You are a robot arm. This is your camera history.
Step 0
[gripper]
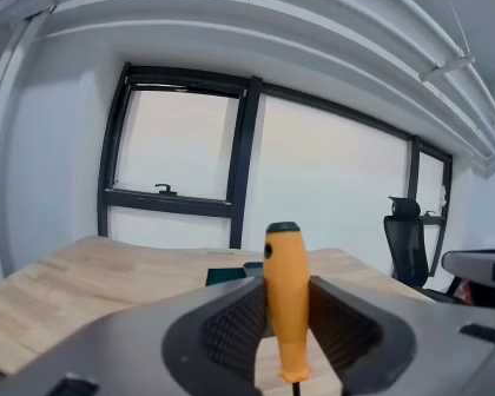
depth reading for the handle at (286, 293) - 4 in
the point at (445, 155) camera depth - 52 in
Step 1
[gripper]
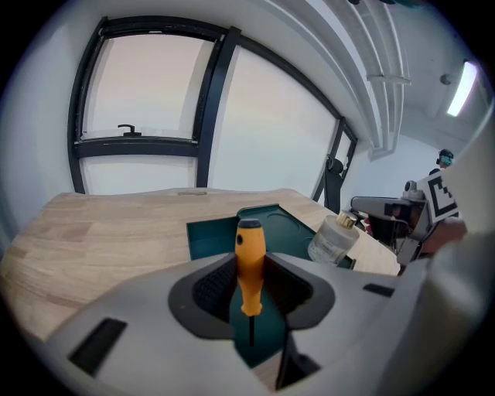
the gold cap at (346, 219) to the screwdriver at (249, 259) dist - 6 in
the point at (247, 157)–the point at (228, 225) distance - 29 in
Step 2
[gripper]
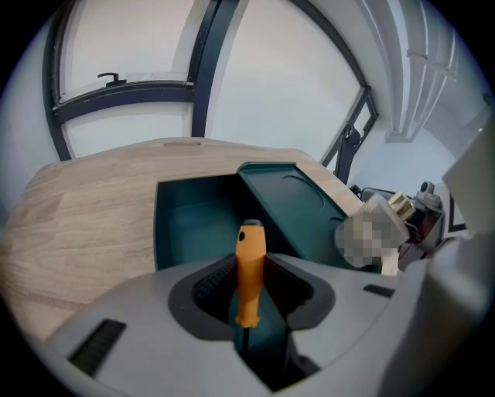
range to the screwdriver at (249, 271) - 4 in
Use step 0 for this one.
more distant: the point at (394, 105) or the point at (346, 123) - the point at (346, 123)
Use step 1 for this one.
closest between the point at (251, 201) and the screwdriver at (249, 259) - the screwdriver at (249, 259)
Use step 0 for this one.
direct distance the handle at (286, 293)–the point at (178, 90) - 48 in
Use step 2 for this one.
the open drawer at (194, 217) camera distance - 6 in
